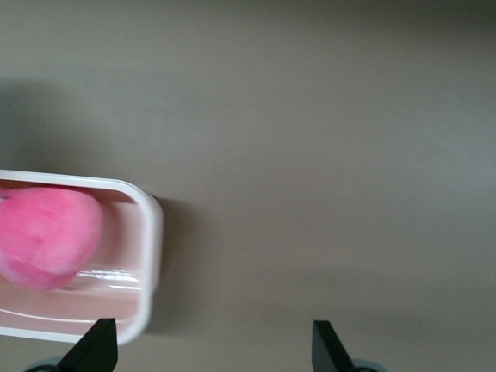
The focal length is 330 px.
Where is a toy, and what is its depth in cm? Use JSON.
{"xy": [40, 237], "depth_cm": 47.5}
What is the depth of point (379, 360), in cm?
60.1
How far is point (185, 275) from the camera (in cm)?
60.3
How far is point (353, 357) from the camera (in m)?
0.602
